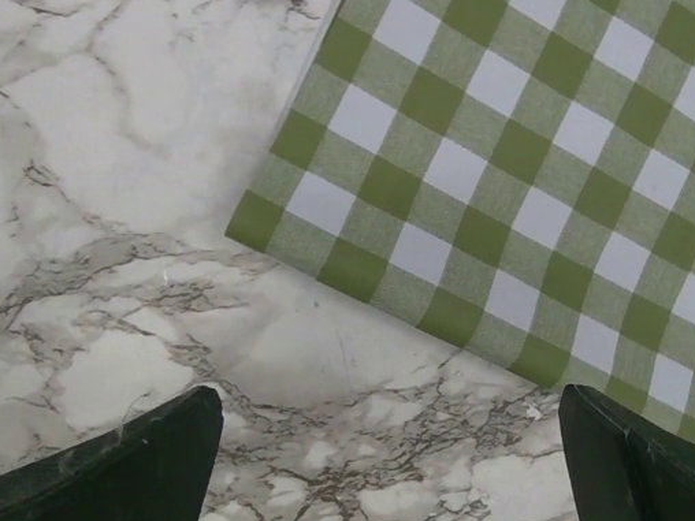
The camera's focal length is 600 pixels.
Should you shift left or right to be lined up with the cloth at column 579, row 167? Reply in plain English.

To reach the cloth at column 579, row 167, the hand has to go right.

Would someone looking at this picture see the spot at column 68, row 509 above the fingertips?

No.

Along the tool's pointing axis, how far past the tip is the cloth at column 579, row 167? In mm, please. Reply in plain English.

Along where the gripper points, the separation between its tips and the cloth at column 579, row 167 is 171 millimetres.

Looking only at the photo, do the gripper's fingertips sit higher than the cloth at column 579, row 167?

No.

